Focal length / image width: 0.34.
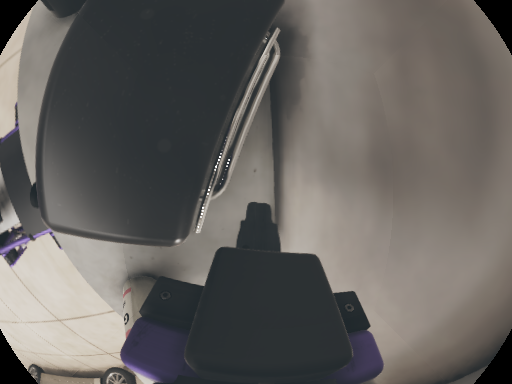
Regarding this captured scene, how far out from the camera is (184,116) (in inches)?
3.64

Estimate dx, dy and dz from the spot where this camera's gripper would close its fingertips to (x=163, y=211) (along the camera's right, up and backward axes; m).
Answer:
(-0.067, 0.004, 0.057)

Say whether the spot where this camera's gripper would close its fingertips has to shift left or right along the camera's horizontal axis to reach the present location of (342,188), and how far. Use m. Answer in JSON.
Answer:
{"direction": "right", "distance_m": 0.095}

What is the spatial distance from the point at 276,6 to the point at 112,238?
0.718 ft

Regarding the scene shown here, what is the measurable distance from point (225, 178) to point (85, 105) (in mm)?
136

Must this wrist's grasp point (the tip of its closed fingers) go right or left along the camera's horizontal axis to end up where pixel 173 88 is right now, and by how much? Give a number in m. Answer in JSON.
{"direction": "left", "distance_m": 0.050}

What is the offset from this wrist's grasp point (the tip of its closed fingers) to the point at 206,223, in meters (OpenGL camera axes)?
(-0.072, -0.026, -0.068)

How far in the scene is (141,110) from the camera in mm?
77

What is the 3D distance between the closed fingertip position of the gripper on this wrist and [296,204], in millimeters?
112

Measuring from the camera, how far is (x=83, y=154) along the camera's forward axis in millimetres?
66

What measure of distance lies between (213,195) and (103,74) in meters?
0.14

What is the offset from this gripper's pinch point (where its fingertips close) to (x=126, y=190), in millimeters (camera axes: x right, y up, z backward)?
(-85, 19, 77)

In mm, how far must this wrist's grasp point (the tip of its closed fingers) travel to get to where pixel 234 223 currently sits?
105

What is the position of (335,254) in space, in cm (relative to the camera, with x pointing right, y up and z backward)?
(10.9, -8.6, -21.3)

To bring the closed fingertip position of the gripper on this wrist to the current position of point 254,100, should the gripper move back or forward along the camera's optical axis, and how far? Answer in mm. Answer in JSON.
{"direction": "back", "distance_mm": 20}

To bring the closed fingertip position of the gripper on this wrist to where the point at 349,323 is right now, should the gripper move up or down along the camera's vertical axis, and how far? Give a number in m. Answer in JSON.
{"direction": "down", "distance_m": 0.028}

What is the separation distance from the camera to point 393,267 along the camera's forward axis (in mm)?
135

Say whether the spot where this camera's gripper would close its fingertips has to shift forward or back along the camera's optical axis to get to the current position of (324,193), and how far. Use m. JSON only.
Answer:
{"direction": "forward", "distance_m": 0.039}

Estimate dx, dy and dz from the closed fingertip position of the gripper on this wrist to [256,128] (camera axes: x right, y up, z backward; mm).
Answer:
(-2, 103, -58)

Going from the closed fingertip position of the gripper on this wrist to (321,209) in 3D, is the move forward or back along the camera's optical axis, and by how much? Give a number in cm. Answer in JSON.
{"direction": "forward", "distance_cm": 5.1}
